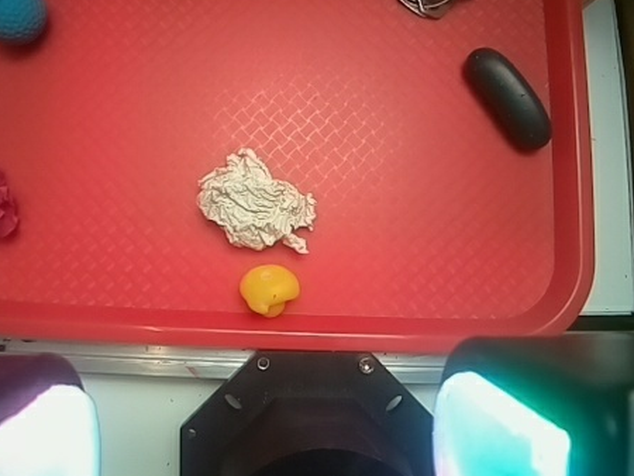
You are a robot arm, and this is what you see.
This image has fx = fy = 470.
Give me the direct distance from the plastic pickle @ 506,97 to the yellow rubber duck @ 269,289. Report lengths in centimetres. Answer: 18 cm
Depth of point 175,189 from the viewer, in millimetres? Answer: 284 mm
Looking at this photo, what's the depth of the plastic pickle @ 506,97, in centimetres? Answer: 29 cm
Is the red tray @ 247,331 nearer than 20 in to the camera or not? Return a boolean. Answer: True
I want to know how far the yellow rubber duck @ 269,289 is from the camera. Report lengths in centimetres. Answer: 26 cm
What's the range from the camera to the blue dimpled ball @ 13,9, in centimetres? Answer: 25 cm
